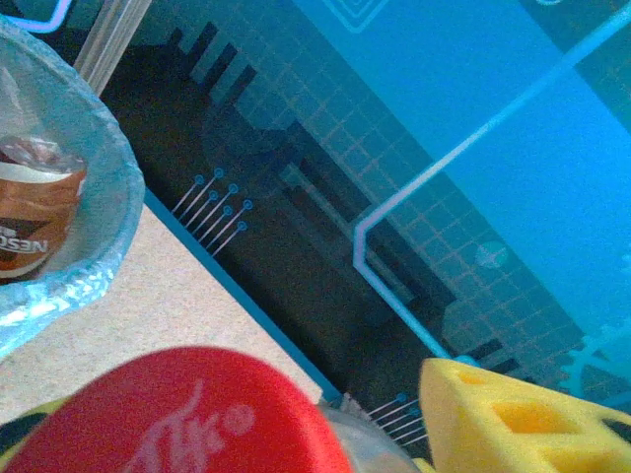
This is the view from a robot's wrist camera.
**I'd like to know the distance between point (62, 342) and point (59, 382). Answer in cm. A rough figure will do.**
roughly 5 centimeters

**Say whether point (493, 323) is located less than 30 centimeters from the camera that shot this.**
No.

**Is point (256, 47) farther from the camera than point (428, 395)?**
Yes.

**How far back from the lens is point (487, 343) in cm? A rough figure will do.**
Depth: 61 centimeters.

